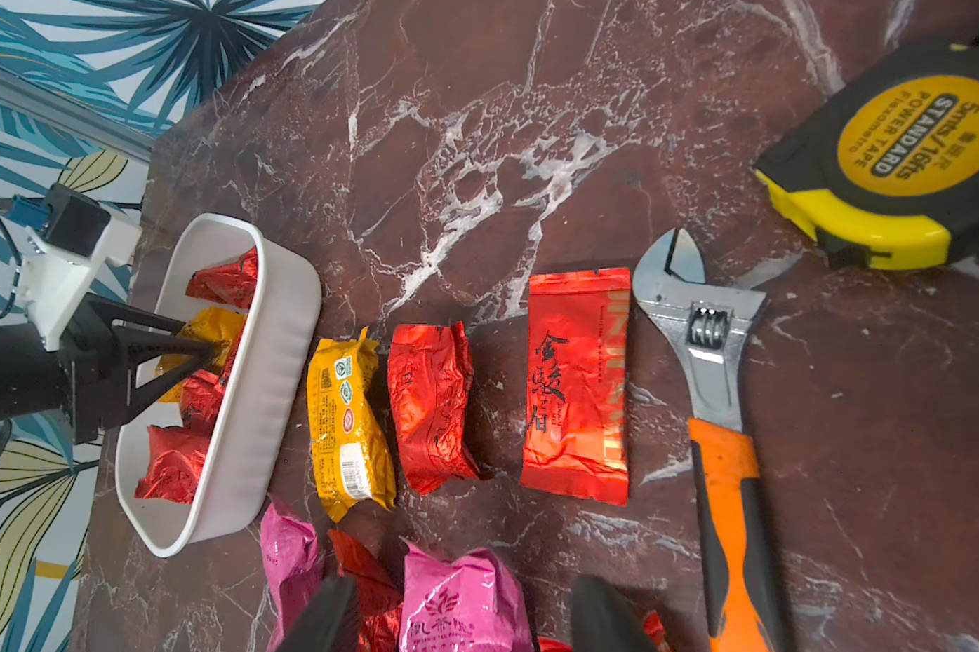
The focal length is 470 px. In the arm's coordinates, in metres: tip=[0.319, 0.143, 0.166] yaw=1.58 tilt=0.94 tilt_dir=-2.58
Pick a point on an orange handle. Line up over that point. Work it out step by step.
Orange handle: pixel (746, 618)
Going straight down, the gripper lands at: (661, 536)
Offset right in the picture ≈ 0.032 m
Offset up in the picture ≈ -0.024 m
Picture right, in the arm's axes = (cos(yaw), sin(yaw)) = (cos(1.58), sin(1.58)) = (-0.009, 1.000)
Picture up, in the arm's axes = (-sin(yaw), cos(yaw)) = (-1.000, -0.009)
Move = offset right * picture right + offset up * picture up = 0.032 * (-0.009, 1.000) + (-0.024) * (-1.000, -0.009) = (0.024, 0.032) m
New position = tip + move = (0.319, 0.143) + (0.024, 0.032) = (0.343, 0.175) m
Length of the move = sqrt(0.024^2 + 0.032^2) = 0.040 m
Lined up before the move (within 0.02 m)? 0.040 >= 0.02, so no
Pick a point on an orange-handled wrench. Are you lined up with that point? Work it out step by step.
Orange-handled wrench: pixel (699, 314)
Going straight down, the gripper lands at: (661, 536)
Offset right in the picture ≈ 0.030 m
Offset up in the picture ≈ 0.091 m
Picture right, in the arm's axes = (cos(yaw), sin(yaw)) = (cos(1.58), sin(1.58)) = (-0.009, 1.000)
Picture up, in the arm's axes = (-sin(yaw), cos(yaw)) = (-1.000, -0.009)
Move = offset right * picture right + offset up * picture up = 0.030 * (-0.009, 1.000) + 0.091 * (-1.000, -0.009) = (-0.091, 0.029) m
New position = tip + move = (0.319, 0.143) + (-0.091, 0.029) = (0.228, 0.172) m
Length of the move = sqrt((-0.091)^2 + 0.029^2) = 0.096 m
Lined up (within 0.02 m)? 0.096 >= 0.02, so no
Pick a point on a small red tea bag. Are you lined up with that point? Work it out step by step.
Small red tea bag: pixel (180, 446)
Going straight down, the gripper lands at: (661, 536)
Offset right in the picture ≈ -0.361 m
Offset up in the picture ≈ 0.048 m
Picture right, in the arm's axes = (cos(yaw), sin(yaw)) = (cos(1.58), sin(1.58)) = (-0.009, 1.000)
Picture up, in the arm's axes = (-sin(yaw), cos(yaw)) = (-1.000, -0.009)
Move = offset right * picture right + offset up * picture up = -0.361 * (-0.009, 1.000) + 0.048 * (-1.000, -0.009) = (-0.045, -0.361) m
New position = tip + move = (0.319, 0.143) + (-0.045, -0.361) = (0.274, -0.218) m
Length of the move = sqrt((-0.045)^2 + (-0.361)^2) = 0.364 m
Lined up (within 0.02 m)? 0.364 >= 0.02, so no
